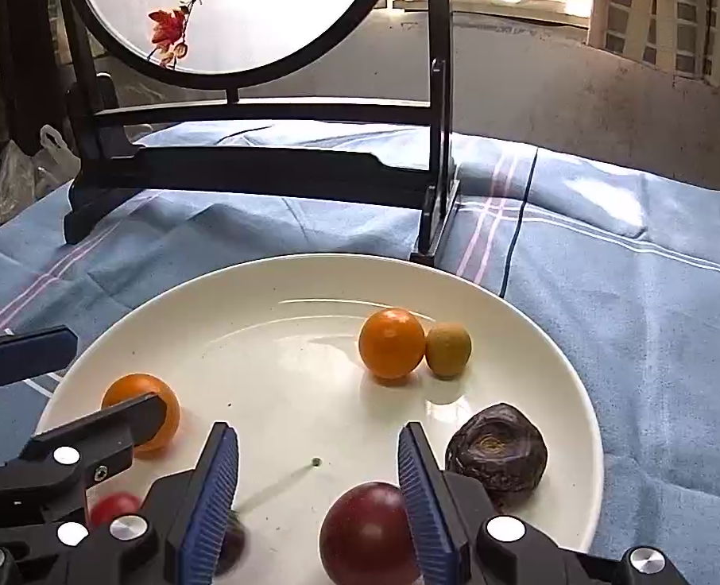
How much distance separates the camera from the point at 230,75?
14.02 inches

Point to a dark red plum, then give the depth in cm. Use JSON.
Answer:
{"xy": [369, 536], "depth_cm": 14.6}

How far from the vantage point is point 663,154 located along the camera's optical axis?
0.847m

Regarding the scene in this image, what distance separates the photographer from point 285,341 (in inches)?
10.97

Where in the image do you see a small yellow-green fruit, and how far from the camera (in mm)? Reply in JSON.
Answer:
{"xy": [448, 350], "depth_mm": 244}

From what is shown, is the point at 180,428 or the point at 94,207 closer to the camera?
the point at 180,428

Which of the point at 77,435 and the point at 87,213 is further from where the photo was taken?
the point at 87,213

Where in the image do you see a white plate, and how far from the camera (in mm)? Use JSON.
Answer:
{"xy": [285, 328], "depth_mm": 285}

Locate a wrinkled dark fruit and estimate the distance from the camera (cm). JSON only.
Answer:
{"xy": [496, 455], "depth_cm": 18.4}

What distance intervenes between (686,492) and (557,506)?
88 millimetres

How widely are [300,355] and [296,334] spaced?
17 mm

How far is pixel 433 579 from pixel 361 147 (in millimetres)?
497

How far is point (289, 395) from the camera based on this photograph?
24.5 cm

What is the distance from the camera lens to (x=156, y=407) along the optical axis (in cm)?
14.9

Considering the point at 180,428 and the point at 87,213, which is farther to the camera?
the point at 87,213

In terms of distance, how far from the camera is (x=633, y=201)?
42.9 centimetres

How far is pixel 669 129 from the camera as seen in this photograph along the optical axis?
81.4 centimetres

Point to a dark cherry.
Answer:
(230, 547)

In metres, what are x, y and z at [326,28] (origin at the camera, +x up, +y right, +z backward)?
(0.194, -0.021, -0.321)

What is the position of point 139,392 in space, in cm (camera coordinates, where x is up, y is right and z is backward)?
(-4.5, -9.9, -20.2)

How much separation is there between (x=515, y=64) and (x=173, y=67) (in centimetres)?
75.8

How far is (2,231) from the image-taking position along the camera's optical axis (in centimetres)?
42.3
